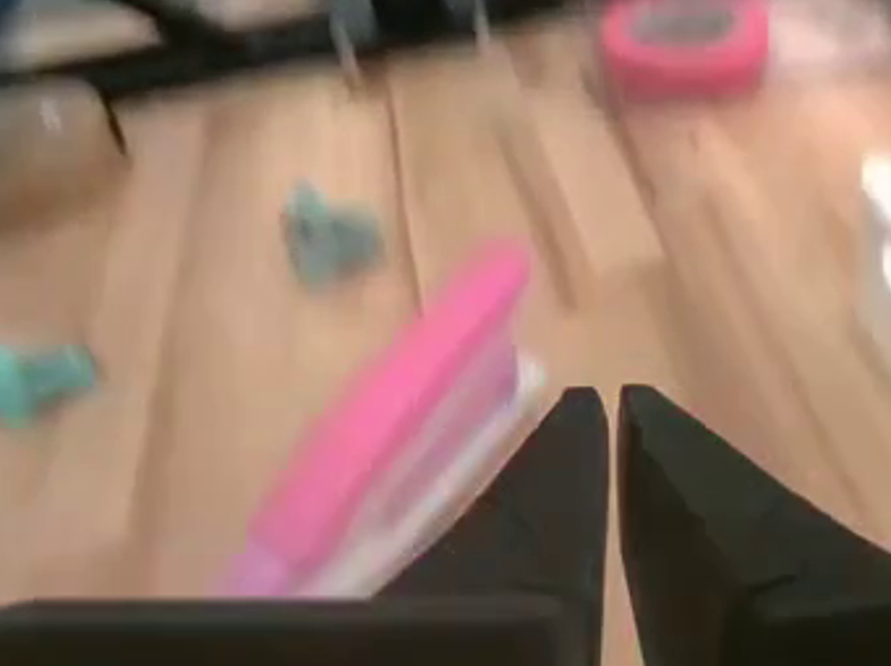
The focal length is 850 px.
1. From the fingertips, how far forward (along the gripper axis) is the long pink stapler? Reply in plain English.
Ignoring sideways offset, the long pink stapler is ahead of the fingertips along the gripper's pointing direction by 18.0 cm.
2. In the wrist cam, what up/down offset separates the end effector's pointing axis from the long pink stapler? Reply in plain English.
The vertical component of the long pink stapler's offset from the gripper axis, in the wrist image, is 11.5 cm down.
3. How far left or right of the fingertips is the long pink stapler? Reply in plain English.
In the left-right direction, the long pink stapler is displaced from the claw by 5.7 cm left.
